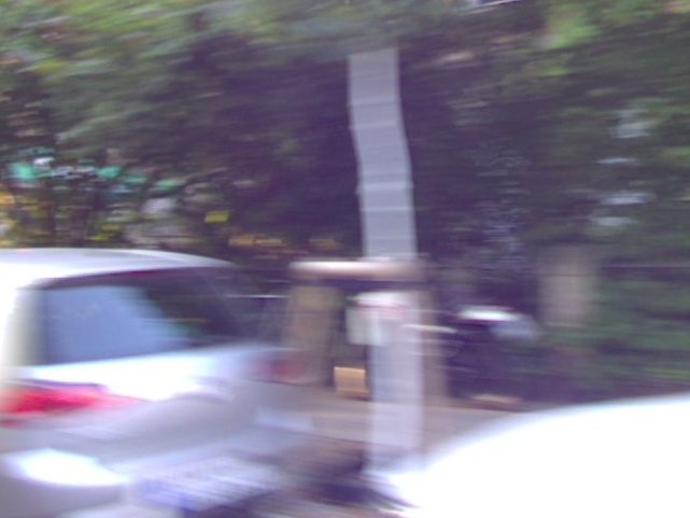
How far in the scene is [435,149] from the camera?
932 centimetres

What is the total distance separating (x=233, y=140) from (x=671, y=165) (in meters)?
4.57

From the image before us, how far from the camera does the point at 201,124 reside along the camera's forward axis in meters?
11.0

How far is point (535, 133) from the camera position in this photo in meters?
8.71

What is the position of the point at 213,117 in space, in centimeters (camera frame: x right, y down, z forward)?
(-127, -134, 1045)

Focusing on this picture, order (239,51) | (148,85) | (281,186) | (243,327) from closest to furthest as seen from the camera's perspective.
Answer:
(243,327) → (239,51) → (148,85) → (281,186)

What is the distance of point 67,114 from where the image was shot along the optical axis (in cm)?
1288

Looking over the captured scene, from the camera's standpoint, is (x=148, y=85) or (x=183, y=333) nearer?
(x=183, y=333)

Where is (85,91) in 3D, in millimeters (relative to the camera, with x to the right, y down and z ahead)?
(-2856, -1805, 11843)

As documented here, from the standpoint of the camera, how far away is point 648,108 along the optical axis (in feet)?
29.7

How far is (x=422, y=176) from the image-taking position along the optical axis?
9685 millimetres

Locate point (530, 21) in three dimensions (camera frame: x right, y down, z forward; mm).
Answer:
(1520, -1902, 8730)

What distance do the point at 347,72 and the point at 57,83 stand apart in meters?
3.33

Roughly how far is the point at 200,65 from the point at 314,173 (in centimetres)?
312

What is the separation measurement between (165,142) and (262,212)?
1.20 metres

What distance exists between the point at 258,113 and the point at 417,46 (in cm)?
158

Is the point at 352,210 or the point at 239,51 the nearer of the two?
the point at 239,51

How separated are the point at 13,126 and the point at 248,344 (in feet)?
29.0

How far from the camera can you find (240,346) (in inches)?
188

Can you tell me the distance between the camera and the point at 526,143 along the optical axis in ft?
29.1

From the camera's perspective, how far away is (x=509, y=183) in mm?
9392

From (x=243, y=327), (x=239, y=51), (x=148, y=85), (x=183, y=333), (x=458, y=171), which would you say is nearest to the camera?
(x=183, y=333)
